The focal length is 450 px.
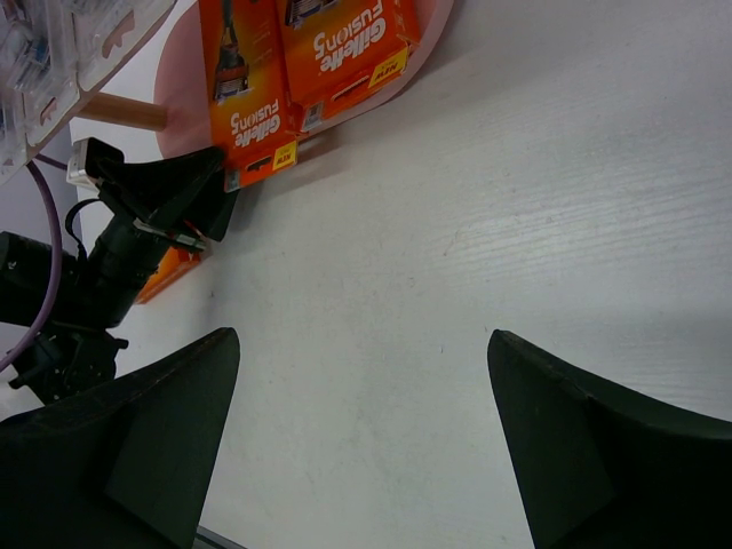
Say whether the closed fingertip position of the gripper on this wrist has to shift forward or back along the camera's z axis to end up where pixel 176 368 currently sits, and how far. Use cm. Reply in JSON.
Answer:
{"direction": "back", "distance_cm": 4.7}

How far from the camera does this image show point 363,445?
1.237 feet

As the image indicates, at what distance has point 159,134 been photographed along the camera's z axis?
0.520 meters

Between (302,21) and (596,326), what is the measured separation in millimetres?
283

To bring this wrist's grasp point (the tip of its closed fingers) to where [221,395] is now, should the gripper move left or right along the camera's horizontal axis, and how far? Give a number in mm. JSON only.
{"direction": "left", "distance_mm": 38}

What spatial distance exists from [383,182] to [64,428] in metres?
0.304

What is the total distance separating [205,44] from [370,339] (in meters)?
0.302

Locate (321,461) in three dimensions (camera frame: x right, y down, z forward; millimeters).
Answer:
(-38, 173, 411)

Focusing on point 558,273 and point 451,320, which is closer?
point 558,273

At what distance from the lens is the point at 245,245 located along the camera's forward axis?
47.0 centimetres

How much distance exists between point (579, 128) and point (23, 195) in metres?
0.866

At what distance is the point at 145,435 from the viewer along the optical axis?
0.284 ft

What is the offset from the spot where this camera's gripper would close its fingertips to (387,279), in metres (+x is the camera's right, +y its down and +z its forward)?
(0.021, -0.014, 0.202)

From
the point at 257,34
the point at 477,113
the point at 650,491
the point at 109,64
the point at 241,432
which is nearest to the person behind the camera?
the point at 650,491

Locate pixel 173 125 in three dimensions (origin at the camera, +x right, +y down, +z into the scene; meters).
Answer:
(-0.213, -0.165, 0.500)

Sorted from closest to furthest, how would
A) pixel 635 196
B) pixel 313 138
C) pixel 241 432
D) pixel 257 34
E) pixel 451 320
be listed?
1. pixel 635 196
2. pixel 451 320
3. pixel 257 34
4. pixel 313 138
5. pixel 241 432

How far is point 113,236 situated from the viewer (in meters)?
0.397

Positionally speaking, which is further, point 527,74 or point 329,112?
point 329,112

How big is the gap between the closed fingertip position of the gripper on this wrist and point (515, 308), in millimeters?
169

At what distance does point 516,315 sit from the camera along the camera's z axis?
28.5 centimetres

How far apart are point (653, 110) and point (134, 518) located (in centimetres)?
27.7

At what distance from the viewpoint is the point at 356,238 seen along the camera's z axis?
0.370 m

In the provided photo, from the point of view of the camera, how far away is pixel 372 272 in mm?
361

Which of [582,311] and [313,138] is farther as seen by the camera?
[313,138]

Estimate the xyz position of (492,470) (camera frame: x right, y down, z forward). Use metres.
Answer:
(0.087, 0.133, 0.301)

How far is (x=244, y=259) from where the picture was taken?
1.550 ft

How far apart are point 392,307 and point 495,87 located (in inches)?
6.69
